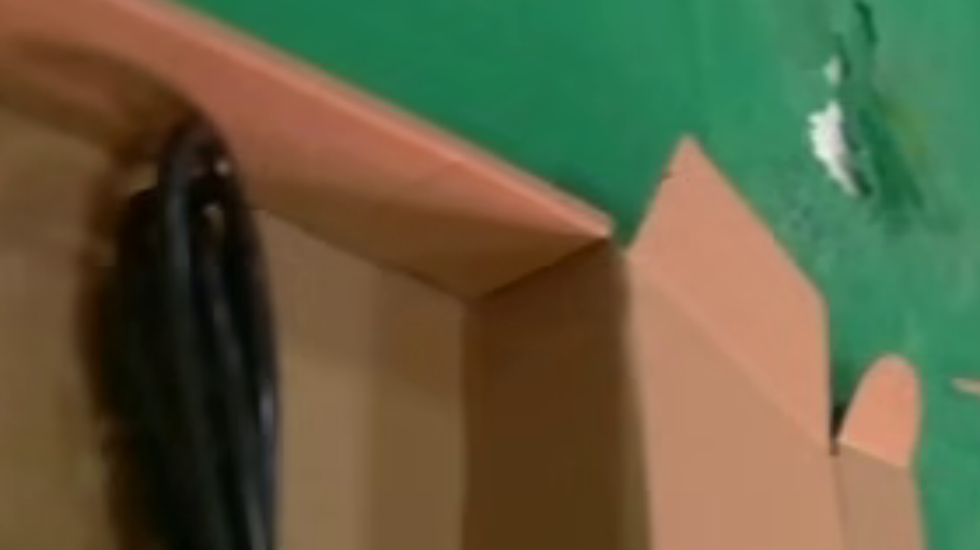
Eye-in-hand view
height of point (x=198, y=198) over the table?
0.018 meters
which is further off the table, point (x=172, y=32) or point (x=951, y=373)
Point (x=172, y=32)
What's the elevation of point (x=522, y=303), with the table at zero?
0.017 meters
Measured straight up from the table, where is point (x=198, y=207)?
0.018 meters
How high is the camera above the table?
0.245 meters
